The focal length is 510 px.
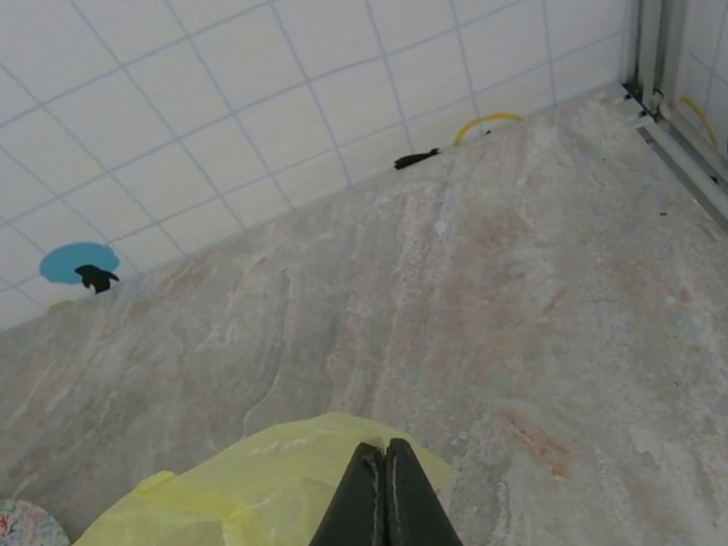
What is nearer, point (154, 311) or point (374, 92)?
point (374, 92)

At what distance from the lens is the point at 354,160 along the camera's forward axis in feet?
1.76

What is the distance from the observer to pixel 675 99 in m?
0.49

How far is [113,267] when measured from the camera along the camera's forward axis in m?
0.59

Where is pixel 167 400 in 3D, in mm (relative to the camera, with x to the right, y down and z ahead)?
(-176, 114, 458)

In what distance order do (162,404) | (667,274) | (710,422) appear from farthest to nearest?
(162,404) → (667,274) → (710,422)

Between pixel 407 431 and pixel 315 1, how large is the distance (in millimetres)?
343

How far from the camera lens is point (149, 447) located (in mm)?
435

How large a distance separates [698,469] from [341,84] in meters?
0.40

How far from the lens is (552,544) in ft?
0.96

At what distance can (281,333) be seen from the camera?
1.498ft

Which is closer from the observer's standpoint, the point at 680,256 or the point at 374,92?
the point at 680,256

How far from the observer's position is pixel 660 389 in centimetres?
32.1

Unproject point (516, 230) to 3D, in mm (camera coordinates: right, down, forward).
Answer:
(130, -36, 432)

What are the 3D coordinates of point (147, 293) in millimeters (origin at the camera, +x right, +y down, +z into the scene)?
(-234, 22, 553)

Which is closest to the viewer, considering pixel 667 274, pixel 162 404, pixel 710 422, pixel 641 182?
pixel 710 422

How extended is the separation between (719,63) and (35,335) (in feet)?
2.40

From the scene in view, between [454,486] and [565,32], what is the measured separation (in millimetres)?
409

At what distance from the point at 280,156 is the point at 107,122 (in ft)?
0.51

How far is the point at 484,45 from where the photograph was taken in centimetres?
46.6

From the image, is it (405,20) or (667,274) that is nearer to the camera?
(667,274)

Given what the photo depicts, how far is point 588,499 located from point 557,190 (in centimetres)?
25.4

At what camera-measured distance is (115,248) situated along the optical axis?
57.1 cm
